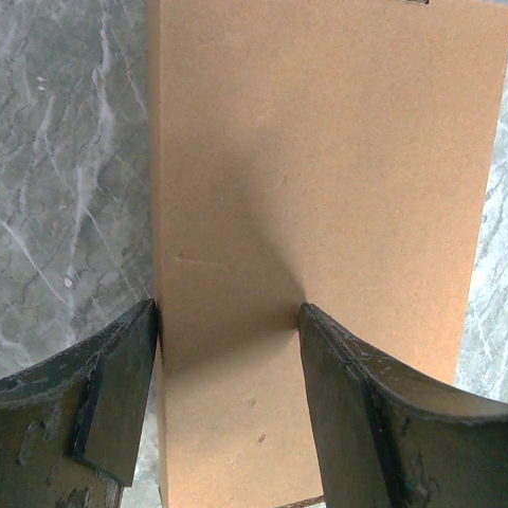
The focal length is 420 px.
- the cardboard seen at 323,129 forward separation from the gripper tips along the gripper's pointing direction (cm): 4
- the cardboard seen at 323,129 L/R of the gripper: right
